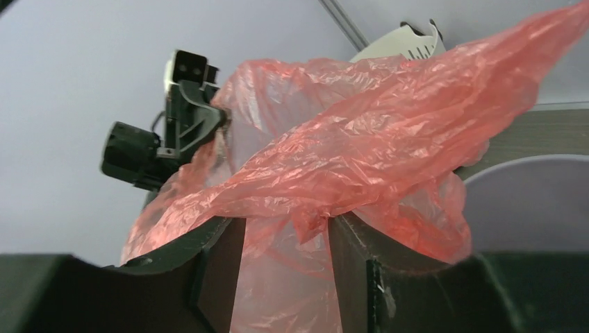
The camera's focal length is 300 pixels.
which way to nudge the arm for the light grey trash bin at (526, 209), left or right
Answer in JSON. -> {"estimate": "right"}
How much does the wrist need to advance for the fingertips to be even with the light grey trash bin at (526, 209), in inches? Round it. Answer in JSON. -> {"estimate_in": 5}
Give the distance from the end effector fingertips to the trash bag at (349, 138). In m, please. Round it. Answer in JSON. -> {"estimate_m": 0.05}
